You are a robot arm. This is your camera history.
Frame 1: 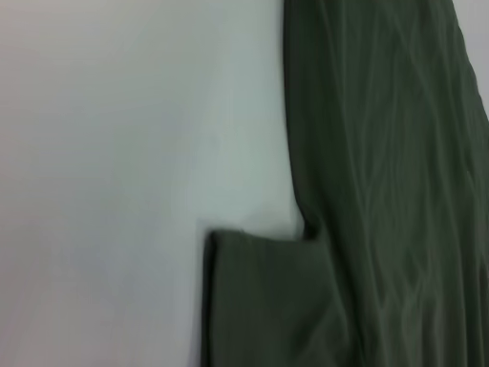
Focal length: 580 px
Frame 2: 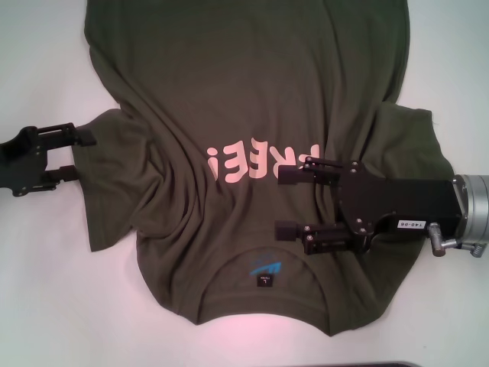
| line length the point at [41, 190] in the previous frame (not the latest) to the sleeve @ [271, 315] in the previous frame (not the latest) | 0.118 meters |
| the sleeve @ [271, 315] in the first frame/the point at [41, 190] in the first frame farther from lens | the sleeve @ [271, 315] in the first frame |
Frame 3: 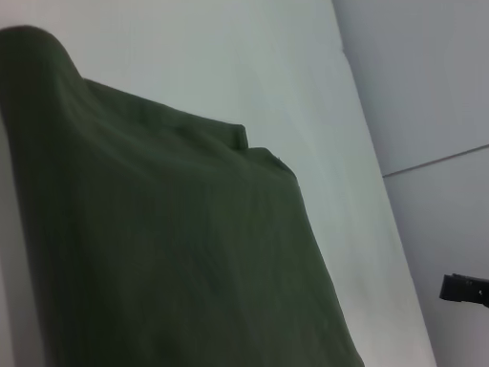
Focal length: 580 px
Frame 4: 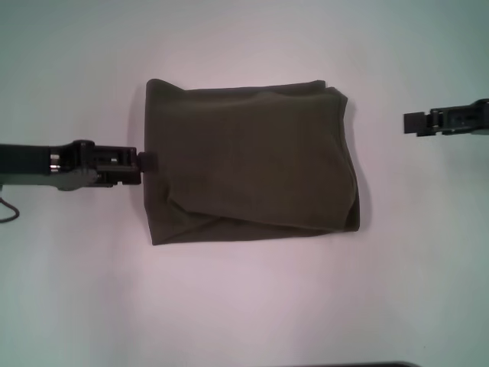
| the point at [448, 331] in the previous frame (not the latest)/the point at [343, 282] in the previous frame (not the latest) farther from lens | the point at [448, 331] in the previous frame (not the latest) |
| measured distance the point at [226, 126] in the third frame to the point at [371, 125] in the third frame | 0.515 meters |
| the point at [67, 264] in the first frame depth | 0.149 meters |
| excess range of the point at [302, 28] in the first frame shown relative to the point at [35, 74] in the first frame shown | 0.127 meters |
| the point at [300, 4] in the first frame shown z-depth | 0.279 meters |
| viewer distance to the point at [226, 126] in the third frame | 0.437 meters |
